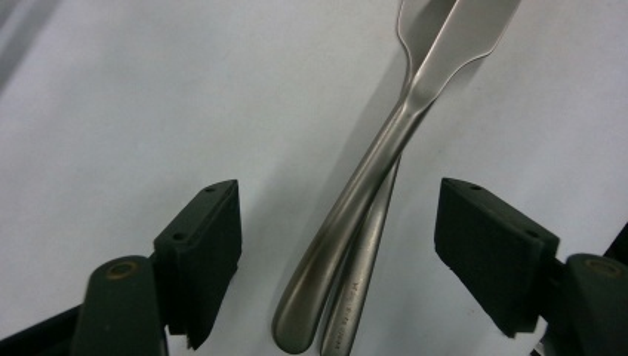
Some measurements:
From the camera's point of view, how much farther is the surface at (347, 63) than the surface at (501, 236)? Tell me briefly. The gap is 2.2 inches.
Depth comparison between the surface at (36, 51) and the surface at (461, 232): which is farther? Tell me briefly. The surface at (36, 51) is the more distant one.
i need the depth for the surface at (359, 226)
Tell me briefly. That's 5.2 inches.
